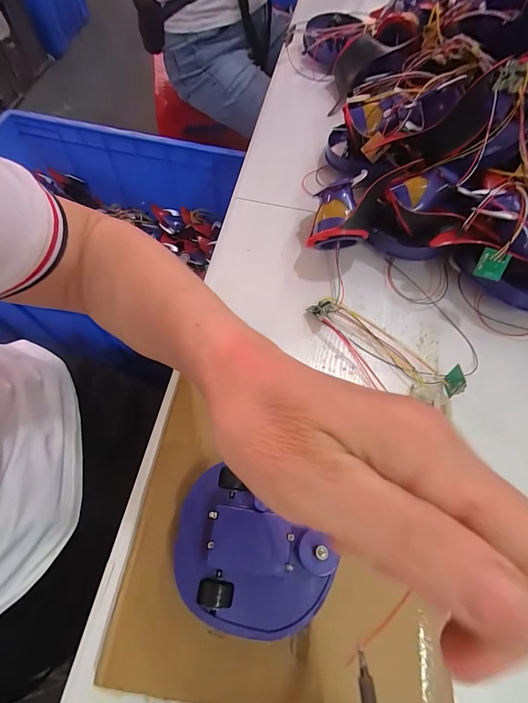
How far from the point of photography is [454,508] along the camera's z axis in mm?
89

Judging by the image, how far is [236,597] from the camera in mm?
220

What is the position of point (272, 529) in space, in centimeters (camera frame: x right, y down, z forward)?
(0.6, 12.1, 22.7)

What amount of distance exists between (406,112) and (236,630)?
0.49 m

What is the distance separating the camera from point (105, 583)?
23.6 cm

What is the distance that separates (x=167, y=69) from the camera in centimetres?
85.6

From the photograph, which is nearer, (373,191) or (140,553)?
(140,553)

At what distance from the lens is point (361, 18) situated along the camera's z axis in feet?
1.72

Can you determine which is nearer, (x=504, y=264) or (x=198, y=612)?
(x=198, y=612)

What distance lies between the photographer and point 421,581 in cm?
8.3

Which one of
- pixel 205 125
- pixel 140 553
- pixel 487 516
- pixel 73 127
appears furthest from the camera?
pixel 205 125

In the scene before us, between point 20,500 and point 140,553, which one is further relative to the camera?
point 20,500

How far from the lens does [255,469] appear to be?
0.333ft

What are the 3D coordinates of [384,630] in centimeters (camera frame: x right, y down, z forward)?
(8.2, 18.9, 22.8)

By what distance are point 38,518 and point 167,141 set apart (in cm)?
66.4

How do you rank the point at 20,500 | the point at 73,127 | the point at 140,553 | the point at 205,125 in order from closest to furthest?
the point at 140,553, the point at 20,500, the point at 73,127, the point at 205,125

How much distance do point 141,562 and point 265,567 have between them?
9.0 cm

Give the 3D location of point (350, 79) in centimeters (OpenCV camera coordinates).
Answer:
(11.9, -37.4, 46.0)

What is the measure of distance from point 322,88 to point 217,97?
463 millimetres

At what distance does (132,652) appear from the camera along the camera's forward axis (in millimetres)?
215

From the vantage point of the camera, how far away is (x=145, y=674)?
0.21m

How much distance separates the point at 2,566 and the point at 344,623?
0.878 feet

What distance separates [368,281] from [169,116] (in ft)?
3.04
